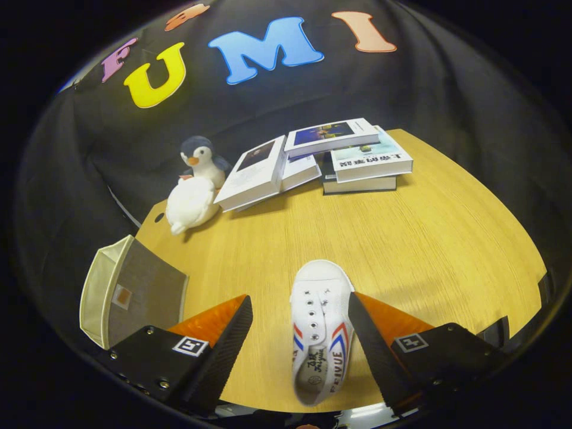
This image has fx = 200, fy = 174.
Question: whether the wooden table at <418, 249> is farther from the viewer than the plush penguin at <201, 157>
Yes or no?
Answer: No

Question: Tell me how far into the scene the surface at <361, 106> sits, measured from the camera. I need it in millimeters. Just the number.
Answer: 589

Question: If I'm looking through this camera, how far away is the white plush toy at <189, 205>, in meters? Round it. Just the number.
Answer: 0.47

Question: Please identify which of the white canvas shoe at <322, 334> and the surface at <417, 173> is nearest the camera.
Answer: white canvas shoe at <322, 334>

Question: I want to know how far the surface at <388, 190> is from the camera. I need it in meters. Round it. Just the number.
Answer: 0.37

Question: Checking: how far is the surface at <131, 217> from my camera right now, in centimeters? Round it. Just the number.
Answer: 93

